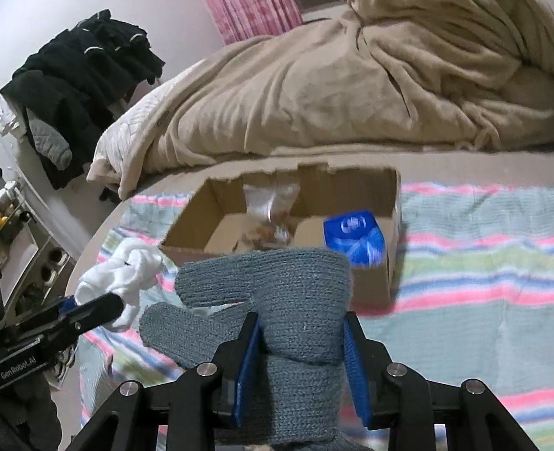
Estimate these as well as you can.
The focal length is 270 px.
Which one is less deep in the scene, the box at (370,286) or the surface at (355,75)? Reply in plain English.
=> The box at (370,286) is closest.
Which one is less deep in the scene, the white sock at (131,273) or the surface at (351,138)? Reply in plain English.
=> The white sock at (131,273) is closest.
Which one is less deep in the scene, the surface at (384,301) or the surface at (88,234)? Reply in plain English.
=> The surface at (384,301) is closest.
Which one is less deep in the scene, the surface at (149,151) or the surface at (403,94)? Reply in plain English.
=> The surface at (403,94) is closest.
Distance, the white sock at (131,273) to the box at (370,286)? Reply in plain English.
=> Somewhere around 18.4 centimetres.
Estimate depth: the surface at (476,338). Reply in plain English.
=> Approximately 14.8 centimetres.
